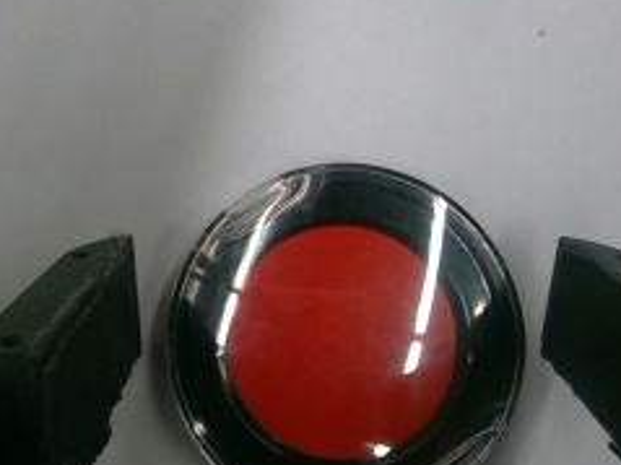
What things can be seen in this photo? A shiny round black object with a red center lies on a pale surface between two dark gripper fingers.
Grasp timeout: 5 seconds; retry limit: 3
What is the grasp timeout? 5 seconds
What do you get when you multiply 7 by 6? Multiplying 7 by 6 gives 42.
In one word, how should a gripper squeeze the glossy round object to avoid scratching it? Gently
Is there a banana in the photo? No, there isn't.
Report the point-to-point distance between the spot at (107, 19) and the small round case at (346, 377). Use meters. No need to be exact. Roughly 0.09 metres.
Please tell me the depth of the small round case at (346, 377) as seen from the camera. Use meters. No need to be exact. Roughly 0.10 metres.
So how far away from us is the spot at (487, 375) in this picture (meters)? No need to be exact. Roughly 0.10 metres.
